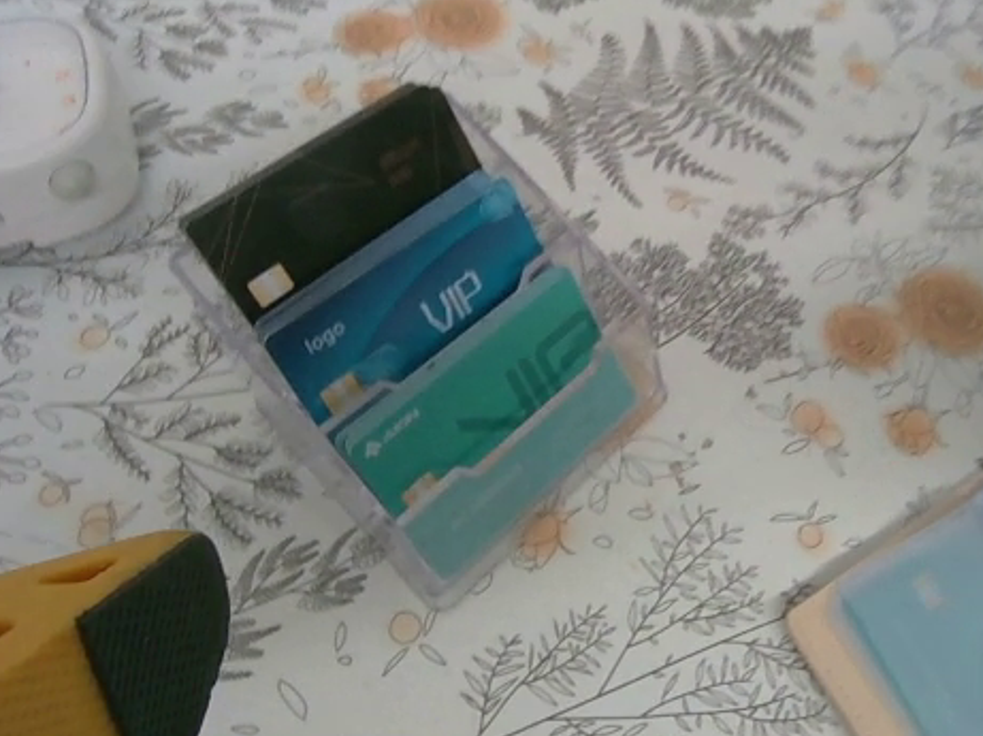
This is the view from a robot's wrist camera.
Seen from the camera, is the motion left or right when the hand shifts sideways from where the white clock is to where the teal credit card at 506,368 is?
Answer: Right.
In a copy of this image mirrored top-to-bottom, is the white clock to the left or right of the teal credit card at 506,368?
Answer: Left.
Does a band rising from the image's bottom edge touch the white clock before it touches the teal credit card at 506,368?
Answer: No.
